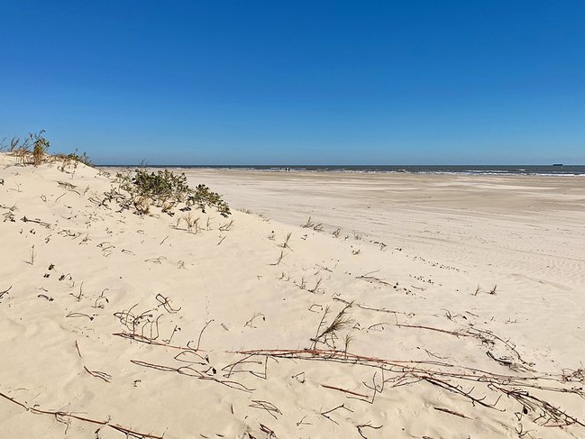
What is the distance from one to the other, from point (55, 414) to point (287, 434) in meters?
1.60

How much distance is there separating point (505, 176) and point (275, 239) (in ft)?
167

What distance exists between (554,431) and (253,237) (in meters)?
5.25

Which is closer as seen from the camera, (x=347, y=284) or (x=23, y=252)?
(x=23, y=252)

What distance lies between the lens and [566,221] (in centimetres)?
1464

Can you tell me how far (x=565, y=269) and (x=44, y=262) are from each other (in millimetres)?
9651

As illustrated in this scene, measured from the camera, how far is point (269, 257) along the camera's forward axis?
6446 millimetres

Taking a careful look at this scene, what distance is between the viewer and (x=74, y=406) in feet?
8.84

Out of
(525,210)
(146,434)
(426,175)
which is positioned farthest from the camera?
(426,175)

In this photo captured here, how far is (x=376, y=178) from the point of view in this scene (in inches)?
1784

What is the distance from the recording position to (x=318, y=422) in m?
2.85

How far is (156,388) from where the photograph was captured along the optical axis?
300 cm

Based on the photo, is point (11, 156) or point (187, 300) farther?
point (11, 156)

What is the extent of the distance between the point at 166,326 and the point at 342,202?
1676 centimetres

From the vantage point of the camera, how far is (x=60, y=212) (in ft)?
19.5

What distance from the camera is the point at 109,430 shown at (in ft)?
8.42

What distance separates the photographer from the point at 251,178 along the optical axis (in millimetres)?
42120

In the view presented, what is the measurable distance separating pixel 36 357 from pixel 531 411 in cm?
403

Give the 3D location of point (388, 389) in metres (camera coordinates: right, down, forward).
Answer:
(0.82, 1.46, 3.28)

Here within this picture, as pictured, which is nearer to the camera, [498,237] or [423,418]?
[423,418]

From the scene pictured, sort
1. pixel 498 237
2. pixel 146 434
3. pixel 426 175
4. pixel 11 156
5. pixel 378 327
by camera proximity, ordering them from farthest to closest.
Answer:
pixel 426 175 → pixel 498 237 → pixel 11 156 → pixel 378 327 → pixel 146 434

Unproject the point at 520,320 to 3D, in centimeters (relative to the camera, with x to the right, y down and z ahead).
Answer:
(313, 139, 528)

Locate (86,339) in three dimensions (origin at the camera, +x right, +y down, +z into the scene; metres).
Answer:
(-1.87, 1.09, 3.46)
